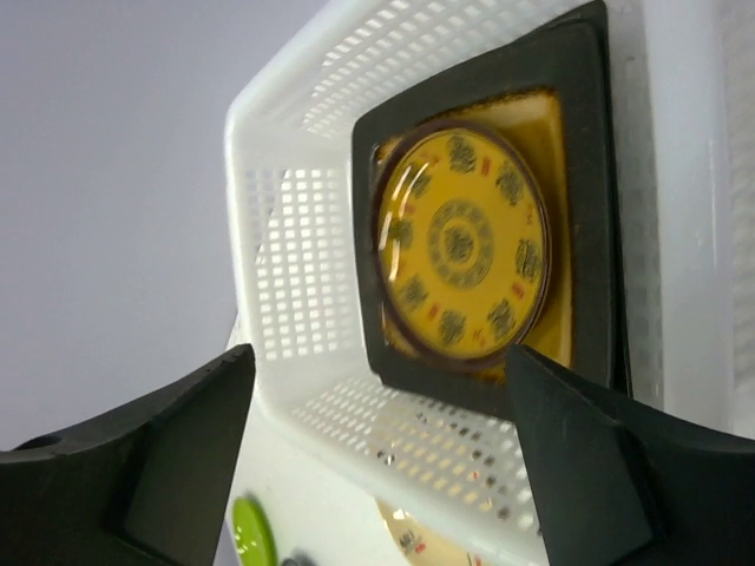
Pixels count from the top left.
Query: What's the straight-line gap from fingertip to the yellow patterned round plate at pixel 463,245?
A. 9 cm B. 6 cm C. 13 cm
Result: C
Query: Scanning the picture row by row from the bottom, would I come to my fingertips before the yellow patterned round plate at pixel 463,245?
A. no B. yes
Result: B
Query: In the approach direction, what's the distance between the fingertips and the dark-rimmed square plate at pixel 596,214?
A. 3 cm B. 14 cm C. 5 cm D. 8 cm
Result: D
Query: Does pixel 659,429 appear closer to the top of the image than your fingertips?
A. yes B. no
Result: B
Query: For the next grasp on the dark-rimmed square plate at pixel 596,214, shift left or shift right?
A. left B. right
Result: B
